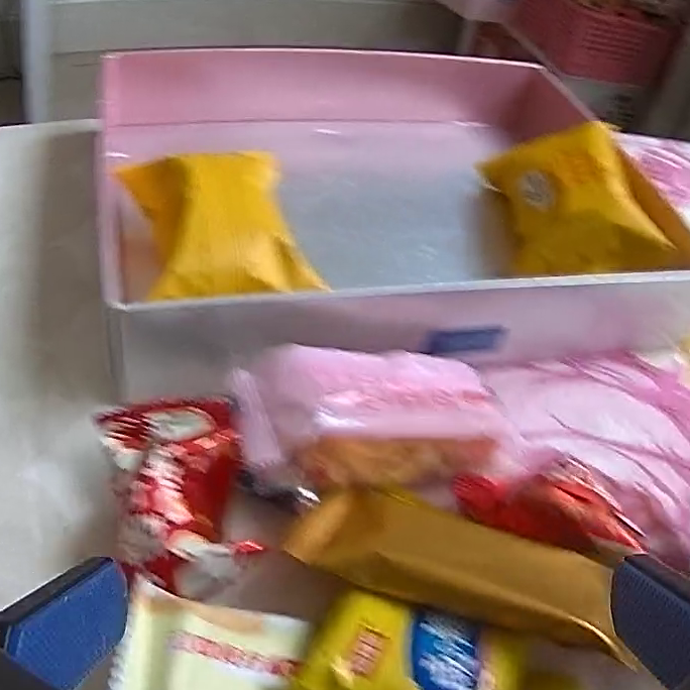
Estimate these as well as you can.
Prompt: Which of the two gets the smaller horizontal pixel coordinate, the yellow-and-blue packet near (414,674) or the cream packet near (203,661)?
Response: the cream packet

Prompt: Would pushing the cream packet near (203,661) to the right, as seen from the camera, move it toward the yellow-and-blue packet near (414,674)?
Response: yes

Prompt: Once the picture is rotated 180 degrees, which would have the larger top-origin y pixel value, the pink packet near (383,397) or the yellow-and-blue packet near (414,674)?
Response: the pink packet

